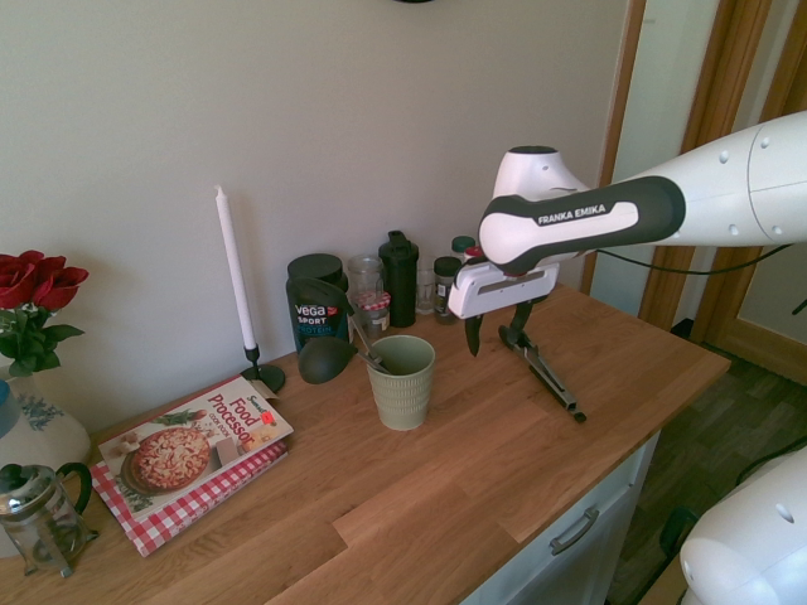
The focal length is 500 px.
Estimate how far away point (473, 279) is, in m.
0.743
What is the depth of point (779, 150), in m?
0.402
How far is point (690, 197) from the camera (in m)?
0.452
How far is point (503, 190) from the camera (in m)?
0.699
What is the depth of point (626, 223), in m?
0.488
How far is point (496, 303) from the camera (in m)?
0.794
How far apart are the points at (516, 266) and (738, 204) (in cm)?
23.4
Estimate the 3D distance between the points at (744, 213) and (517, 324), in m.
0.462
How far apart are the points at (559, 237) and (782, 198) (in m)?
0.198
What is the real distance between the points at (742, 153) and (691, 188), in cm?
4.6
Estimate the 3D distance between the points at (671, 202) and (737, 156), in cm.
6.1
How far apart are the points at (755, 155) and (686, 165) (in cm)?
5.3
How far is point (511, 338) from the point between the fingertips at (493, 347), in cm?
4.0
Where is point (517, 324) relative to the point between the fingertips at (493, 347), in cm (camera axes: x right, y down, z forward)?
4.0, -4.1, -1.0
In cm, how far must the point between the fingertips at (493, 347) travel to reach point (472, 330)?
7.9
